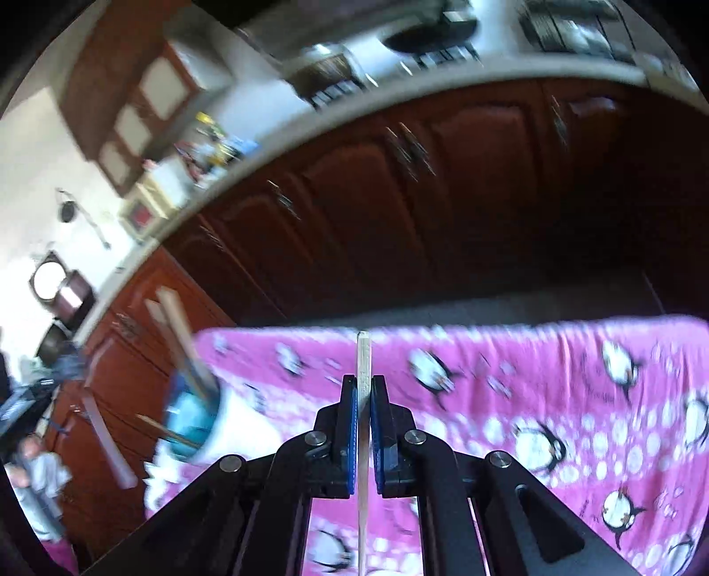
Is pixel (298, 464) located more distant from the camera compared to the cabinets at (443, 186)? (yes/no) no
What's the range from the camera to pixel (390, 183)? 69.8 cm
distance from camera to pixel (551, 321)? 76.9 cm
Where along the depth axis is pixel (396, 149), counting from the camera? 61.3 cm
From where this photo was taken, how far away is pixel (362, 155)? 64.7 cm
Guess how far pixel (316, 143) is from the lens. 63.9 cm
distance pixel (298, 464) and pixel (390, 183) 76.0 cm
